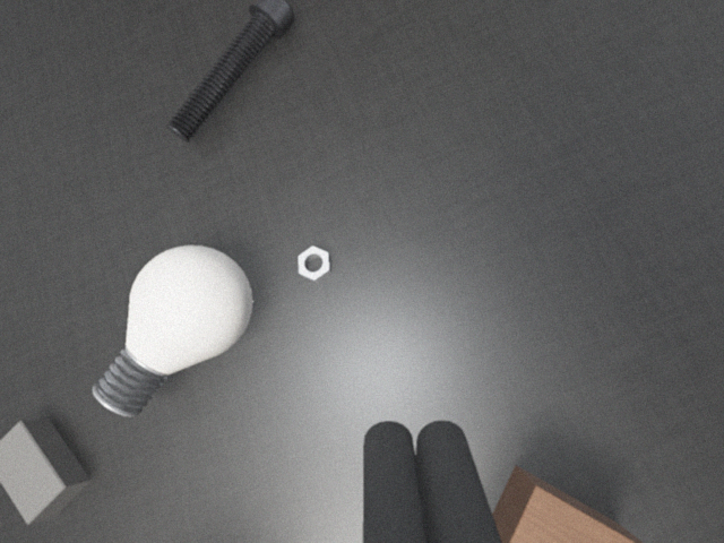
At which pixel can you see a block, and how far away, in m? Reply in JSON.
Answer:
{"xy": [39, 470], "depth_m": 0.237}

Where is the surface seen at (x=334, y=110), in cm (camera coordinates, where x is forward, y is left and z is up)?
(28.2, 1.6, 9.6)

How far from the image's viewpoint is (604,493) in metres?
0.215

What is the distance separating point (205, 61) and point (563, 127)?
222mm

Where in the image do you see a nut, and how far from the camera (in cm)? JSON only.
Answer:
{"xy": [308, 258], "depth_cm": 25.7}

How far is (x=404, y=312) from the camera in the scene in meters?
0.247

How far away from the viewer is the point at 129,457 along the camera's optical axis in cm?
25.2

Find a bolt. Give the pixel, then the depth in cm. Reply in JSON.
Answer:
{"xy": [232, 63], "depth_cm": 27.9}

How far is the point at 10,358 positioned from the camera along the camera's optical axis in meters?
0.276

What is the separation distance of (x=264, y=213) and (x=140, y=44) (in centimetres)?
15.4

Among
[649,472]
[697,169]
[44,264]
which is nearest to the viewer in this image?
[649,472]

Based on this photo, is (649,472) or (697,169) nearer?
(649,472)

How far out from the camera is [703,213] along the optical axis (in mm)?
236

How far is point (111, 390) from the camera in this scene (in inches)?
8.69

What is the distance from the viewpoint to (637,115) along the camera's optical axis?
0.830 ft

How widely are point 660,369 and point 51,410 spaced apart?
317mm

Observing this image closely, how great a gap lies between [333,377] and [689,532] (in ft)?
0.565

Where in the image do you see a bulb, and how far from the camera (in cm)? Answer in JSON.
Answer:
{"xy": [175, 322], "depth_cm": 20.8}

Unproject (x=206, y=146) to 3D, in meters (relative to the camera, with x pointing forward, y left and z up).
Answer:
(0.289, 0.095, 0.076)

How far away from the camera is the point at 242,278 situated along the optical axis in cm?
23.1

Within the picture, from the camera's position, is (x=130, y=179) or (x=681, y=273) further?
(x=130, y=179)
